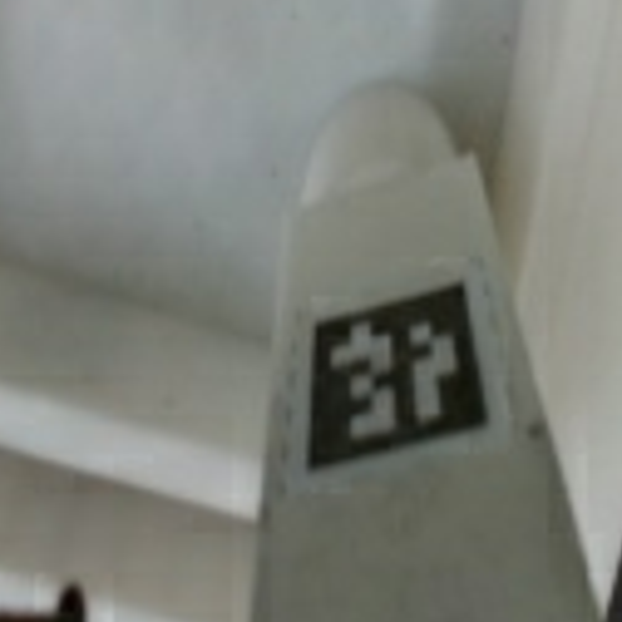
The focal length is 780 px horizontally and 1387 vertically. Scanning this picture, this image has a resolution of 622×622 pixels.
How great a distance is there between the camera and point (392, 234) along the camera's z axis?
115 millimetres

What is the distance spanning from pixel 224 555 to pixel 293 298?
0.056 metres

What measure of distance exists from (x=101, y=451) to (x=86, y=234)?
0.026m

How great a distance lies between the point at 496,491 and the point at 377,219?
0.046 metres

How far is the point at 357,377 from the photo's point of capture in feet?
0.315

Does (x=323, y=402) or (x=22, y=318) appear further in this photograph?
(x=22, y=318)

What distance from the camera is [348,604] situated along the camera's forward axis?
74 millimetres

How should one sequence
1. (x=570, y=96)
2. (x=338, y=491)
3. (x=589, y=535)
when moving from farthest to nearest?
(x=589, y=535) > (x=570, y=96) > (x=338, y=491)

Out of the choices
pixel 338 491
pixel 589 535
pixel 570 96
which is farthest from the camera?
pixel 589 535

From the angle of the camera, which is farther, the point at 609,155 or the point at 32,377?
the point at 32,377

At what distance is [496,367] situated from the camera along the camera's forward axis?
0.296ft

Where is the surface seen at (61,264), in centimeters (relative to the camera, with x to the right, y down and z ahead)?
(-5.0, -0.5, 16.2)

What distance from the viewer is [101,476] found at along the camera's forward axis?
160 mm

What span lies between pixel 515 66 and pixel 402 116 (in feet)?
0.076

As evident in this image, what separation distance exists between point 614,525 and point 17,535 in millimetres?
112

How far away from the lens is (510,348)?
0.092m

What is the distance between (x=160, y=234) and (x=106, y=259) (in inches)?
0.46

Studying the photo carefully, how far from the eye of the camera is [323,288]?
0.111 metres

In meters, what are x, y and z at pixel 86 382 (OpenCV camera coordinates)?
(-0.043, 0.008, 0.152)

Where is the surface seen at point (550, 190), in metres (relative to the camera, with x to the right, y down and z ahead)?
(0.039, -0.011, 0.126)

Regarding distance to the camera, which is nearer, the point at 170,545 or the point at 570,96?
the point at 570,96

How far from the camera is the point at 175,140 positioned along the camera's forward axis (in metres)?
0.154

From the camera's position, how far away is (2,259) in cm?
16.2
